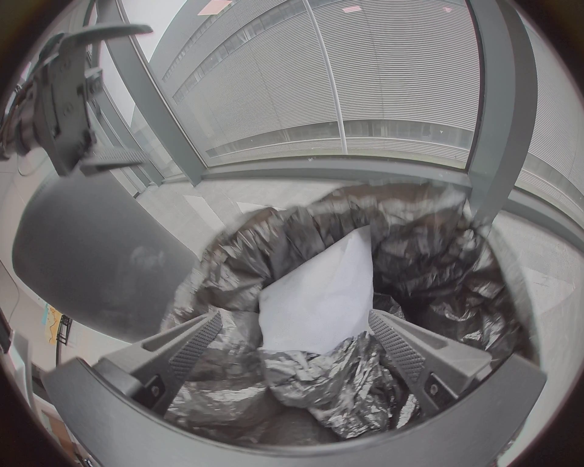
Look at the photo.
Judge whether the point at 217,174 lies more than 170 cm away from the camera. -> no
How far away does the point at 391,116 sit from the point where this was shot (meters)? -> 0.321 m
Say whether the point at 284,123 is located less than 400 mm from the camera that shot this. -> no
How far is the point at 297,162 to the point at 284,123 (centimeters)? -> 15.6 cm
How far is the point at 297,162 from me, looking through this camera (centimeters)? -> 57.0 cm
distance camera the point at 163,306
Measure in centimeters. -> 26.4 cm
